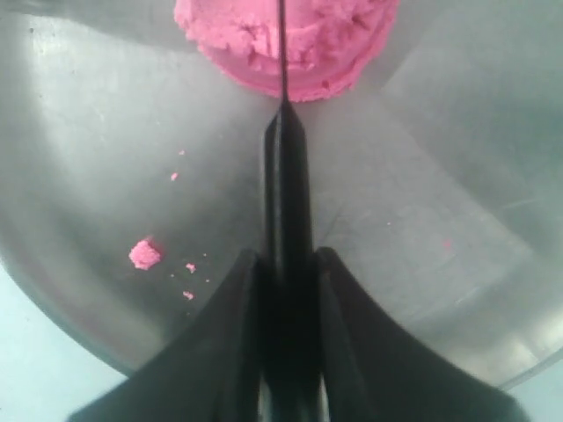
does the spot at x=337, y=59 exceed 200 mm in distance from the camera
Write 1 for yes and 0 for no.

0

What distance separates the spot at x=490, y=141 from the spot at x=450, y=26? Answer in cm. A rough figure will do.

It comes to 4 cm.

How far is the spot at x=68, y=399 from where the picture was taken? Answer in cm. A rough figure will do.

16 cm.

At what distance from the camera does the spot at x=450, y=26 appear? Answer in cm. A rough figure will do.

Roughly 15 cm.

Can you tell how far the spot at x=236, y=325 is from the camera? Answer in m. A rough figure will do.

Roughly 0.09 m.

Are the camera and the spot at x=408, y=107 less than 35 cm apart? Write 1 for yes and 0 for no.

1

